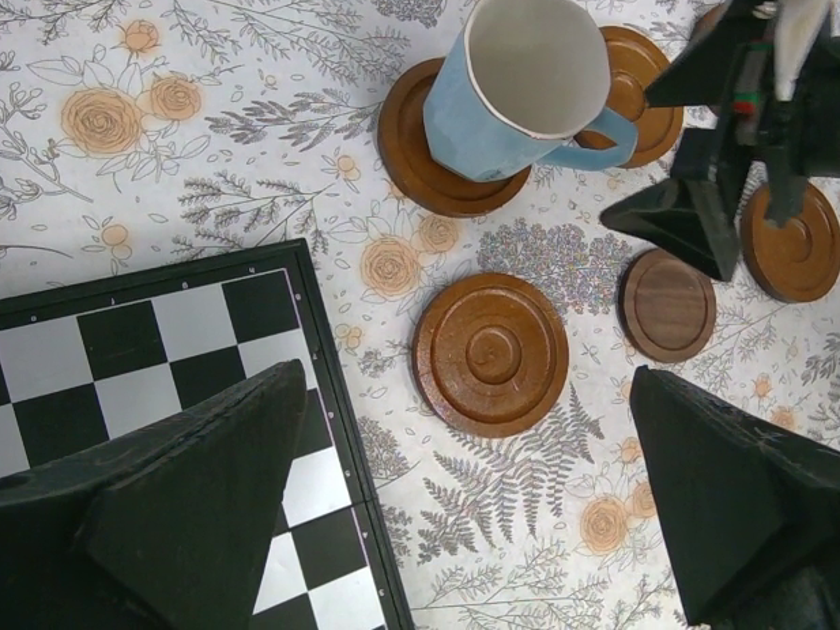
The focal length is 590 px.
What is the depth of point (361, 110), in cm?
38.2
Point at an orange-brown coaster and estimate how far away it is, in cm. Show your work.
Pixel: (489, 344)
Edges: (434, 299), (547, 411)
Size in pixels = sqrt((547 - 434)^2 + (411 - 299)^2) = 159 px
Real size ≈ 10.9 cm
Distance from the camera = focal length * real size / size in pixels = 590 * 10.9 / 159 = 40.4 cm
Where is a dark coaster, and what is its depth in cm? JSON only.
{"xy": [665, 290], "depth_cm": 45.0}
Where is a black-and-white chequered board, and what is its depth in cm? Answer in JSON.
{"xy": [44, 372], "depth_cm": 29.0}
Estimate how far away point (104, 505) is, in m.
0.068
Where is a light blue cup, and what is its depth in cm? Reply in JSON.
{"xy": [516, 95], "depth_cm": 35.5}
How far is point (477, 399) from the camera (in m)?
0.385
